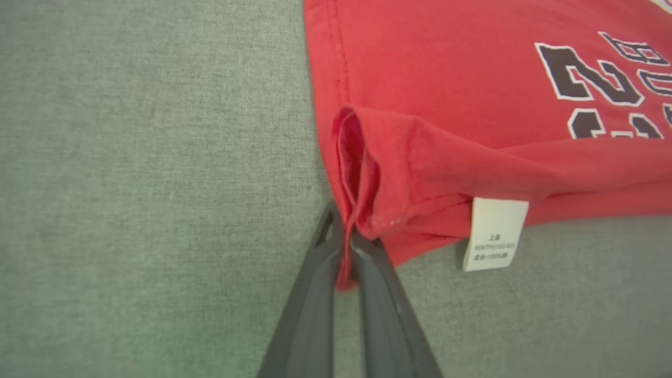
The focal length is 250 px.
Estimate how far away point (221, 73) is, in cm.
11.1
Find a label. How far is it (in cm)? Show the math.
Pixel: (493, 230)
Edges: (490, 268), (501, 199)
Size in the image = √((501 - 490)² + (268 - 199)²) = 70 px
True size ≈ 3.0 cm
Depth = focal length × true size / size in the image = 250 × 3.0 / 70 = 10.7 cm
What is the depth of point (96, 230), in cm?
8.7
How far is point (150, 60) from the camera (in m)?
0.11
